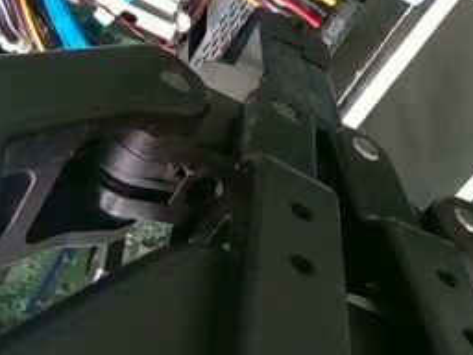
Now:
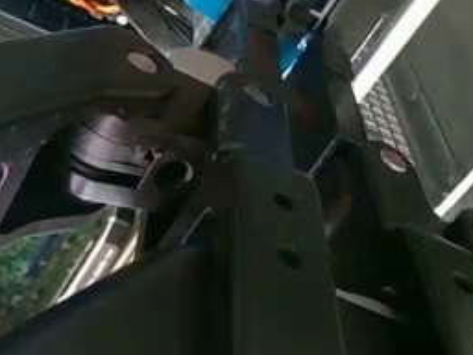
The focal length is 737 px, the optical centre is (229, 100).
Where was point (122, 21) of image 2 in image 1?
hidden
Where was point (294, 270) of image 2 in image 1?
on the gripper
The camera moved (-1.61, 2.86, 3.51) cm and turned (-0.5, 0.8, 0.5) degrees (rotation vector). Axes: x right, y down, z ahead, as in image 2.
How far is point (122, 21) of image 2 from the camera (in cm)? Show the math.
Match in image 1: hidden, so can't triangulate
Depth by eye ≈ 33.2 cm
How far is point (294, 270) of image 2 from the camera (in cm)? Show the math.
Match in image 1: it moves with the camera, so can't triangulate
Depth by eye ≈ 8.0 cm
